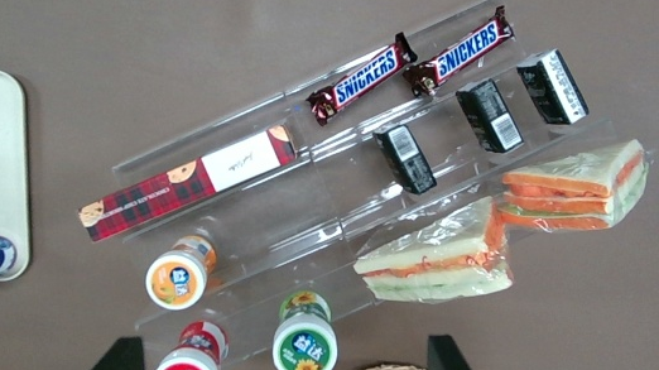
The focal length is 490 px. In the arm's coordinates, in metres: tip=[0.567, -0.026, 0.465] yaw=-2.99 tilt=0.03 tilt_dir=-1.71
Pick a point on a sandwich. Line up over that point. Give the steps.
Sandwich: at (448, 260)
Where the gripper would land: (312, 180)
Offset right in the image ≈ 0.115 m
Offset up in the image ≈ -0.046 m
Image right, in the arm's axes = (cos(yaw), sin(yaw)) = (cos(-2.99), sin(-2.99)) = (-0.989, -0.151)
Image up, in the arm's axes = (-sin(yaw), cos(yaw)) = (0.151, -0.989)
Move = offset right × image right + offset up × image up = 0.115 × (-0.989, -0.151) + (-0.046) × (0.151, -0.989) = (-0.121, 0.028) m
Target = tip + move = (0.567, -0.026) + (-0.121, 0.028) = (0.446, 0.002) m
Distance to move = √((-0.121)² + 0.028²) = 0.124 m
Lined up before the move (within 0.02 m)? 0.124 ≥ 0.02, so no
